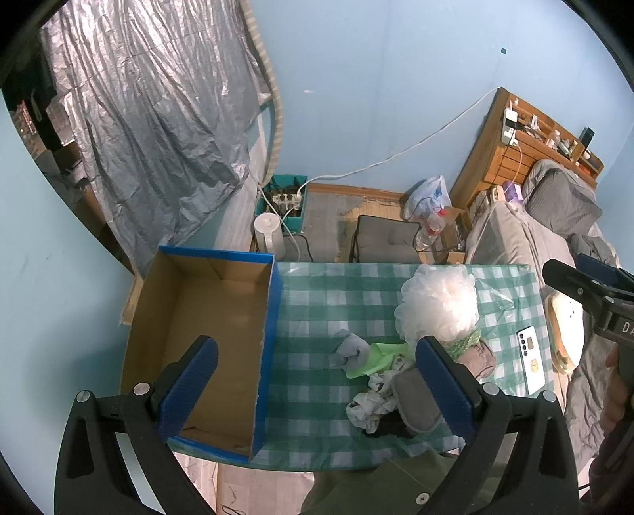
**farther from camera: the open cardboard box near 228,323 or the spot at pixel 469,206?**
I'd go with the spot at pixel 469,206.

**how far away is the counter near 317,301 from the open cardboard box near 228,323
Use cm.**
Somewhere around 17.2 centimetres.

**Depth of the counter near 317,301 from the viewer? Use cm.**
Estimated at 44.6 centimetres.

**How far does the spot at pixel 317,152 lie from the point of view of this shot? Use cm.**
Around 126.3 centimetres.

**Straight-line distance, the spot at pixel 480,215 to the spot at pixel 358,203? Use cm.**
The distance is about 76.7 centimetres.

**What is the distance between the camera and the spot at pixel 480,215? Use cm.**
The depth is 105.3 centimetres.

